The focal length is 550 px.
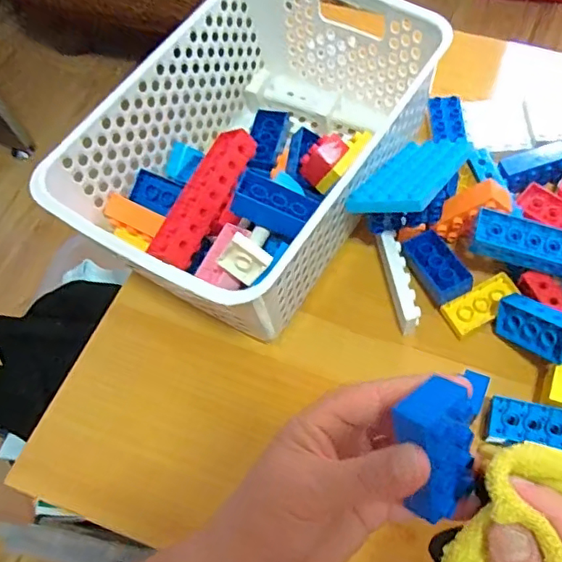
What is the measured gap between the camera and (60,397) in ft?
1.53

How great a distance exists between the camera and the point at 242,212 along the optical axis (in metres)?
0.42

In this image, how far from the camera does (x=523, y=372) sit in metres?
0.45

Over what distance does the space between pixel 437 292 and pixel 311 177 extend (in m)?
0.14

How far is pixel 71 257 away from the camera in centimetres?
84.4

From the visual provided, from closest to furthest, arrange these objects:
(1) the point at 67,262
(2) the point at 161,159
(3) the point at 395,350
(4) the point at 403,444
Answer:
(4) the point at 403,444, (3) the point at 395,350, (2) the point at 161,159, (1) the point at 67,262

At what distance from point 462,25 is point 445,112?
1092 mm

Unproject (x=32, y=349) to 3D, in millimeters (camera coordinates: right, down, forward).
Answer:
(-285, 83, 676)

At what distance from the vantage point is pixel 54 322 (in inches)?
26.69

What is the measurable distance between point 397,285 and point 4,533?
0.55m

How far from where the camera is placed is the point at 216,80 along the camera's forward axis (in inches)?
21.61

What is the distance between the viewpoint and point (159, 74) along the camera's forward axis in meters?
0.49

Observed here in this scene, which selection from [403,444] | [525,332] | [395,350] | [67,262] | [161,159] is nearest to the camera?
[403,444]

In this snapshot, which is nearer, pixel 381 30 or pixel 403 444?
pixel 403 444

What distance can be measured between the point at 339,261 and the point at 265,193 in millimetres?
100

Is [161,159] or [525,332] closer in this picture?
[525,332]

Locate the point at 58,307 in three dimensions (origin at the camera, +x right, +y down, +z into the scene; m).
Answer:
(-0.257, 0.034, 0.681)

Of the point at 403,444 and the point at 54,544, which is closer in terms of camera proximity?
the point at 403,444

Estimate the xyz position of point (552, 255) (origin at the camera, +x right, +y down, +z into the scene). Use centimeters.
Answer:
(21.7, -2.0, 41.6)

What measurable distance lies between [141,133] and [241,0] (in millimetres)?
164

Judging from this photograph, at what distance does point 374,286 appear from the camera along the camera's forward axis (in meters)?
0.48

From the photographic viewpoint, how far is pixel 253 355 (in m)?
0.50

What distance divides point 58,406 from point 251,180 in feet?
0.79
